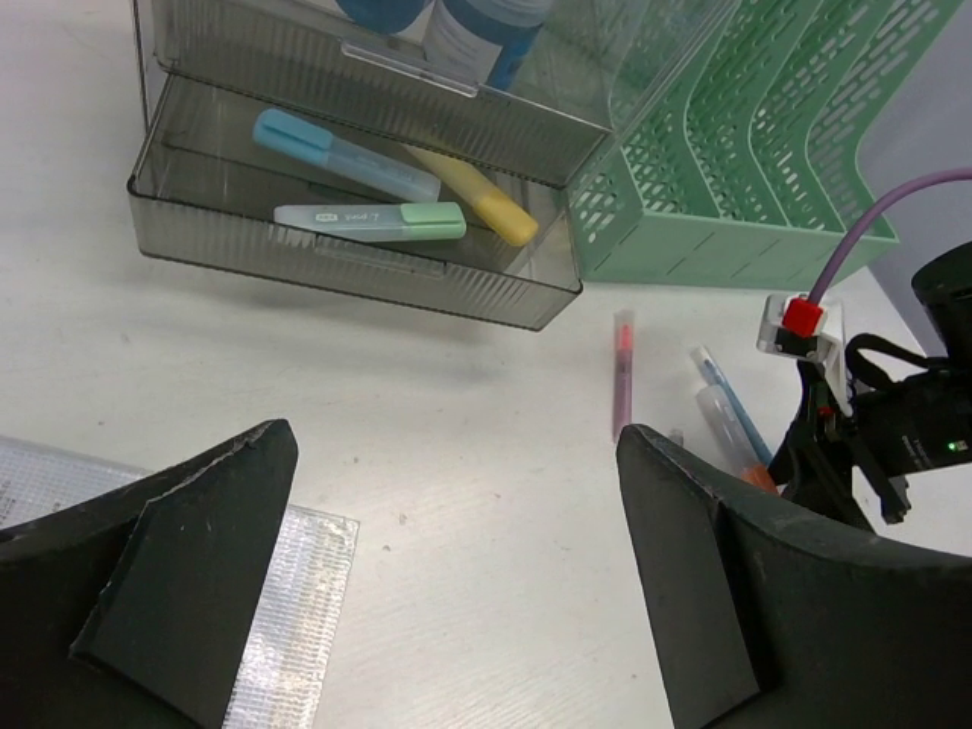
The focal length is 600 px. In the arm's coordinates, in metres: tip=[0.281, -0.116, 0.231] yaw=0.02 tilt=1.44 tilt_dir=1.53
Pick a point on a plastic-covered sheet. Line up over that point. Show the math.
Plastic-covered sheet: at (289, 608)
Where the gripper would land: (310, 592)
Gap right in the picture ≈ -0.009 m
Gap up in the picture ≈ -0.009 m
Picture right, in the arm's axes = (cos(yaw), sin(yaw)) = (cos(0.02), sin(0.02)) = (1.000, 0.020)
Picture up, in the arm's axes = (-sin(yaw), cos(yaw)) = (-0.020, 1.000)
Move = gap right × picture right + gap up × picture up = -0.009 × (1.000, 0.020) + (-0.009) × (-0.020, 1.000) = (-0.009, -0.009) m
New position = tip + move = (0.281, -0.116) + (-0.009, -0.009) = (0.272, -0.125) m
Length of the move = √((-0.009)² + (-0.009)²) = 0.013 m
Already lined up (within 0.02 m)? 0.013 < 0.02, so yes
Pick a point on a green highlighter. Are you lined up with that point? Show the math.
Green highlighter: at (372, 222)
Where the gripper would land: (310, 592)
Gap right in the picture ≈ -0.005 m, ignoring height (the point only appears right of the landing spot because of the viewpoint)
Gap up in the picture ≈ 0.194 m
Picture right, in the arm's axes = (cos(yaw), sin(yaw)) = (cos(0.02), sin(0.02)) = (1.000, 0.020)
Picture up, in the arm's axes = (-sin(yaw), cos(yaw)) = (-0.020, 1.000)
Move = gap right × picture right + gap up × picture up = -0.005 × (1.000, 0.020) + 0.194 × (-0.020, 1.000) = (-0.009, 0.194) m
New position = tip + move = (0.281, -0.116) + (-0.009, 0.194) = (0.272, 0.078) m
Length of the move = √((-0.009)² + 0.194²) = 0.194 m
Lined up (within 0.02 m)? 0.194 ≥ 0.02, so no
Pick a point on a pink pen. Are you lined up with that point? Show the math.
Pink pen: at (621, 372)
Where the gripper would land: (310, 592)
Gap right in the picture ≈ 0.216 m
Gap up in the picture ≈ 0.181 m
Picture right, in the arm's axes = (cos(yaw), sin(yaw)) = (cos(0.02), sin(0.02)) = (1.000, 0.020)
Picture up, in the arm's axes = (-sin(yaw), cos(yaw)) = (-0.020, 1.000)
Move = gap right × picture right + gap up × picture up = 0.216 × (1.000, 0.020) + 0.181 × (-0.020, 1.000) = (0.212, 0.185) m
New position = tip + move = (0.281, -0.116) + (0.212, 0.185) = (0.493, 0.069) m
Length of the move = √(0.212² + 0.185²) = 0.281 m
Lined up (within 0.02 m)? 0.281 ≥ 0.02, so no
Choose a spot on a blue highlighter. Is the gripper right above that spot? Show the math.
Blue highlighter: at (342, 152)
Where the gripper would land: (310, 592)
Gap right in the picture ≈ -0.029 m, ignoring height (the point only appears right of the landing spot because of the viewpoint)
Gap up in the picture ≈ 0.236 m
Picture right, in the arm's axes = (cos(yaw), sin(yaw)) = (cos(0.02), sin(0.02)) = (1.000, 0.020)
Picture up, in the arm's axes = (-sin(yaw), cos(yaw)) = (-0.020, 1.000)
Move = gap right × picture right + gap up × picture up = -0.029 × (1.000, 0.020) + 0.236 × (-0.020, 1.000) = (-0.034, 0.235) m
New position = tip + move = (0.281, -0.116) + (-0.034, 0.235) = (0.247, 0.119) m
Length of the move = √((-0.034)² + 0.235²) = 0.237 m
Lined up (within 0.02 m)? 0.237 ≥ 0.02, so no
